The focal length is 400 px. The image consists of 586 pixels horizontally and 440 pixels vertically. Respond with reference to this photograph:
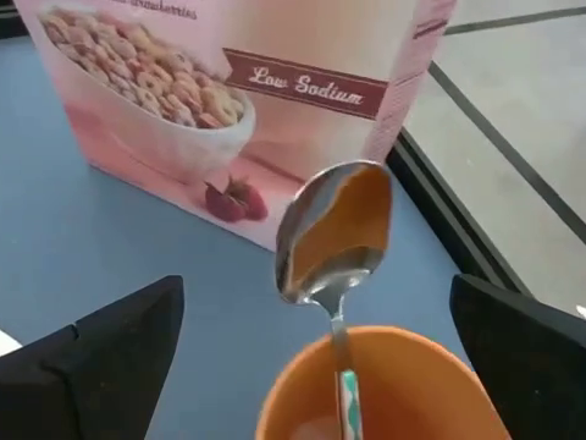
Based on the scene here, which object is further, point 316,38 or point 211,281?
point 211,281

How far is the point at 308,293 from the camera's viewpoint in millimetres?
108

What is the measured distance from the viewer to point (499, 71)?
74.22 inches

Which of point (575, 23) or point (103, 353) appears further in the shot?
point (575, 23)

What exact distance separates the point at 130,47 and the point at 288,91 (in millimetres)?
77

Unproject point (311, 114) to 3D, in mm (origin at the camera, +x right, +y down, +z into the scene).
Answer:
(7, -43, 160)

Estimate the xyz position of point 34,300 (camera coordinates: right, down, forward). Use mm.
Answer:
(-153, 47, 224)

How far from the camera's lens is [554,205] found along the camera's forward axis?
4.734ft

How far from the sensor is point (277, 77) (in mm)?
153

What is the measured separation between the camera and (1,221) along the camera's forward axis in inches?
9.75

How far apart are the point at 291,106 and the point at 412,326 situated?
159 mm

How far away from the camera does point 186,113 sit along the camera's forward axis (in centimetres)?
18.8

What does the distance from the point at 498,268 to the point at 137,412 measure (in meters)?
0.236

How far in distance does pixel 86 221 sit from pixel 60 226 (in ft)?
0.053

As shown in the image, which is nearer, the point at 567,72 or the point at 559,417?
the point at 559,417

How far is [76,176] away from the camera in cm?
27.4

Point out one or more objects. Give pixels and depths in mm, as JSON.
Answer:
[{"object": "metal spoon", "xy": [336, 232], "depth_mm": 99}, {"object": "orange cup", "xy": [375, 390], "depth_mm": 153}]

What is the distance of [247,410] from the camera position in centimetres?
20.9
